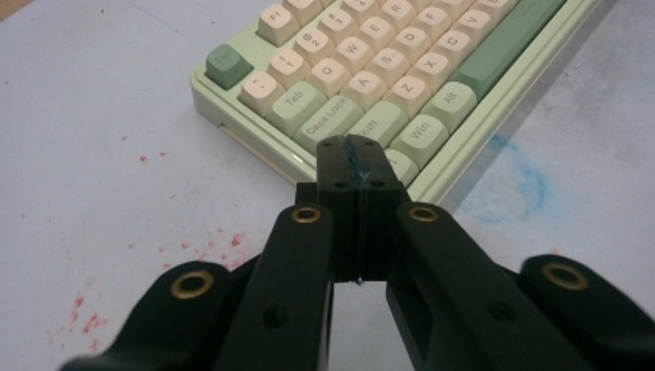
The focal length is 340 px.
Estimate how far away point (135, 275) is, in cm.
16.2
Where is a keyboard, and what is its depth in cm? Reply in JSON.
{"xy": [405, 73], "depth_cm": 16.7}
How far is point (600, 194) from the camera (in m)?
0.152
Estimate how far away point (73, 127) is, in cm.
21.5
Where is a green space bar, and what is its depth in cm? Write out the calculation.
Location: (481, 71)
Endpoints: (495, 30), (521, 52)
Apparent size = sqrt((521 - 495)^2 + (52 - 30)^2) = 34 px
Real size ≈ 1.7 cm
Depth = focal length * real size / apparent size = 340 * 1.7 / 34 = 17.0 cm
